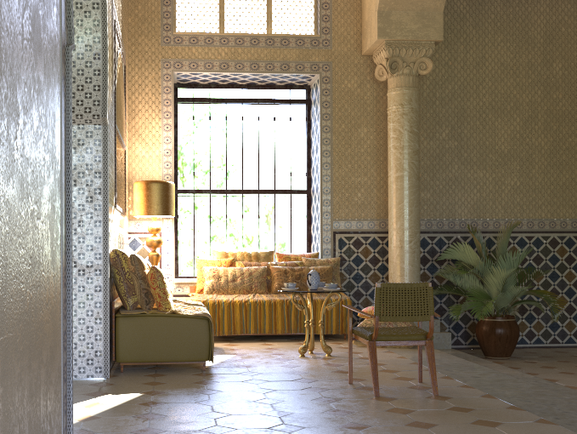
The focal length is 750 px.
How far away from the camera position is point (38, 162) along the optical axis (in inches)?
176

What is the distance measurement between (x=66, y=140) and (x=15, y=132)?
1893mm

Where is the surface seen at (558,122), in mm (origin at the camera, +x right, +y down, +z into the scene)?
(5328, -1844, 15424)

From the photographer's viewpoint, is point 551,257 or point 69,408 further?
point 551,257

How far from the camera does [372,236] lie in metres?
14.7

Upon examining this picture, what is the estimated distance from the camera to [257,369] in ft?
32.1

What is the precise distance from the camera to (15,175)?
379cm

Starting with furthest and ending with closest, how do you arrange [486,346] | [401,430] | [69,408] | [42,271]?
[486,346] → [401,430] → [69,408] → [42,271]

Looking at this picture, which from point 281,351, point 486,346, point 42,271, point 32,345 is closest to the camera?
point 32,345

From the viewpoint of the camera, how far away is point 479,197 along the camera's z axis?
1510cm

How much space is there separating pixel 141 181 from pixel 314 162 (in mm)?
3772

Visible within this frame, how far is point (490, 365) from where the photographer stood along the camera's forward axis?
37.9 feet

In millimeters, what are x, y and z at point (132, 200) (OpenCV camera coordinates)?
(-2932, -313, 14046)

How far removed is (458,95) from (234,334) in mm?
6478

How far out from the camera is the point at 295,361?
10586 mm

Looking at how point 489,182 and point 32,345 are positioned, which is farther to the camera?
point 489,182

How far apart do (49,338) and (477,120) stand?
39.1 feet

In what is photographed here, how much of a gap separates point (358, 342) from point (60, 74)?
7997 mm

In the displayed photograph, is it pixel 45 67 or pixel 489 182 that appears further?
pixel 489 182

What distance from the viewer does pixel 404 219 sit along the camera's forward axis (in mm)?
13898

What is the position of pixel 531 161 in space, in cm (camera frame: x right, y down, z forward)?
(478, -109, 1531)

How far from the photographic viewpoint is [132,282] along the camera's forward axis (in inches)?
384

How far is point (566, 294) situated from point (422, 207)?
3.38 meters
